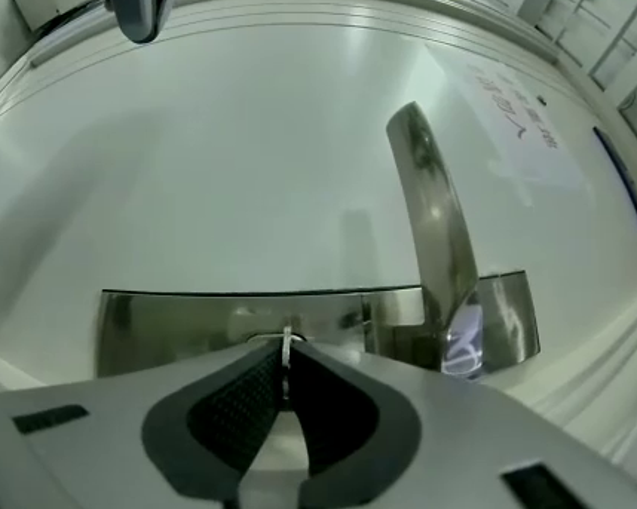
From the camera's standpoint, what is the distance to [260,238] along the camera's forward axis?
0.153 metres

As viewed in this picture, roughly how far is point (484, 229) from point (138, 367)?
28.9cm

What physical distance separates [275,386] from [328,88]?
0.277 meters

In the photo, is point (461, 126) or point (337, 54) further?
point (337, 54)

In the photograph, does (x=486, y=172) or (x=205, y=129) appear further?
(x=486, y=172)

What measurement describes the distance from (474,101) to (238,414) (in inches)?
16.41

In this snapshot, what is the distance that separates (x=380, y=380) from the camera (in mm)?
71

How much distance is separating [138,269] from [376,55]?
1.301 feet

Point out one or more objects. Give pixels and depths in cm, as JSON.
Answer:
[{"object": "thin key", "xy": [287, 345], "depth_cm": 10.3}]

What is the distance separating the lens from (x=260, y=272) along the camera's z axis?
0.145 metres

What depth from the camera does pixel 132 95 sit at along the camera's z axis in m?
0.187

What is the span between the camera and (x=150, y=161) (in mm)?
161

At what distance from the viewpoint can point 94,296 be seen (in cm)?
12.1

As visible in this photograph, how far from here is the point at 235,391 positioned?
0.214 feet

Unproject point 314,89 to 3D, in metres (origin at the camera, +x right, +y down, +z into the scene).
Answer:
(-0.001, -0.181, 0.212)

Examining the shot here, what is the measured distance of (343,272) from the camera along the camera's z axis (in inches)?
6.01

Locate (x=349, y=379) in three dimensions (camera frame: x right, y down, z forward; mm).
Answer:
(11, 42, 72)

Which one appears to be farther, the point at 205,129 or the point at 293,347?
the point at 205,129
